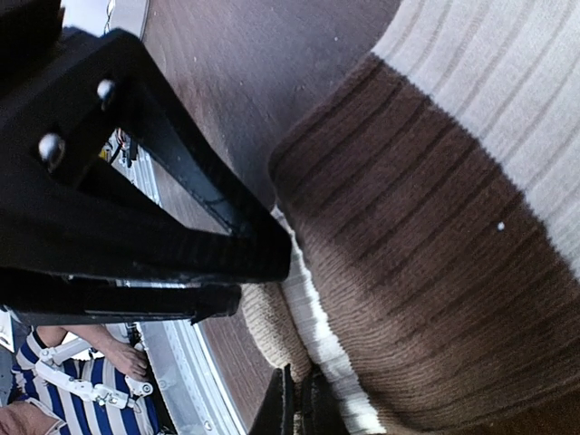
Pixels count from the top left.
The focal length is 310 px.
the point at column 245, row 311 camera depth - 10 centimeters
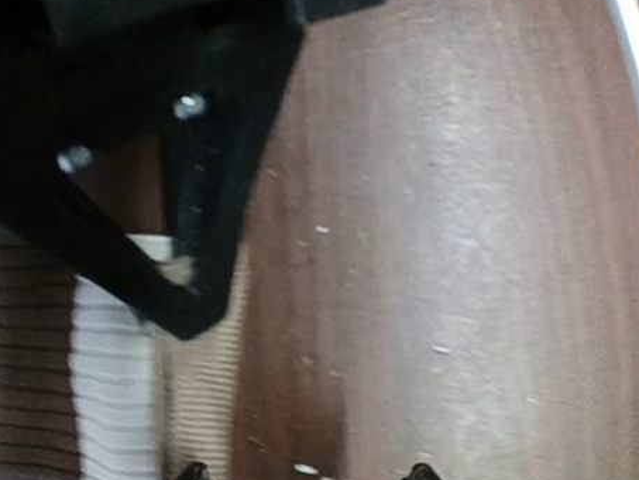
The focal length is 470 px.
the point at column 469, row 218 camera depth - 13 centimeters
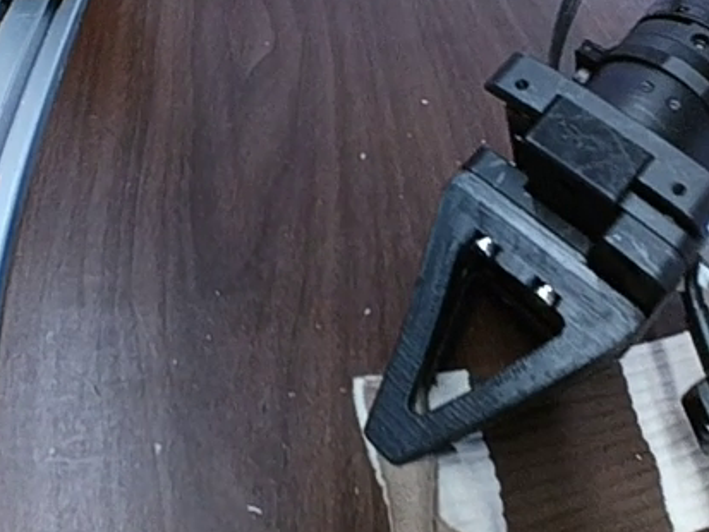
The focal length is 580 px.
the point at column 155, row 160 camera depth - 21 centimeters
